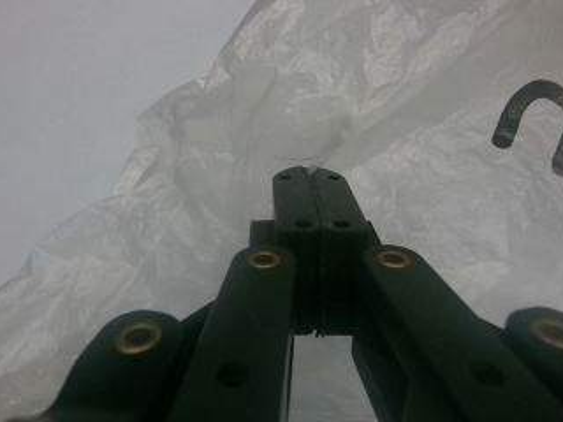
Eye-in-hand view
Looking at pixel <447, 378> and pixel <29, 139>, the one further back is pixel <29, 139>.
From the camera's viewpoint, the farther of pixel <143, 145> and pixel <338, 234> is pixel <143, 145>.
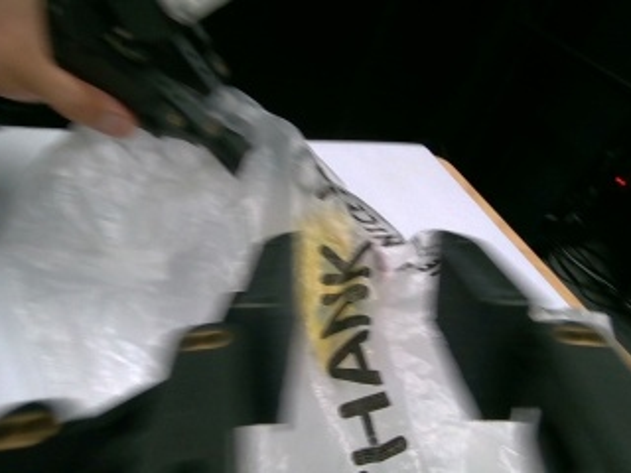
Looking at pixel <375, 416> and pixel <564, 239>, the one further back is pixel <564, 239>.
From the camera's viewpoint, the farther of pixel <194, 105> and pixel <385, 152> is pixel <385, 152>.
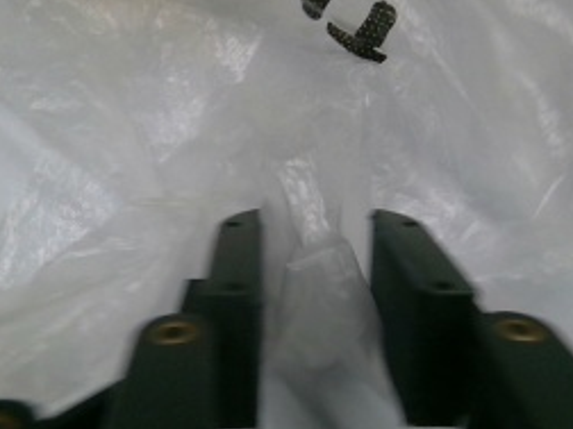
Looking at pixel <219, 207> and pixel <455, 280>, the one further back is pixel <219, 207>.
From the camera's viewpoint, the farther of pixel <80, 248> and pixel <153, 30> is pixel <153, 30>.
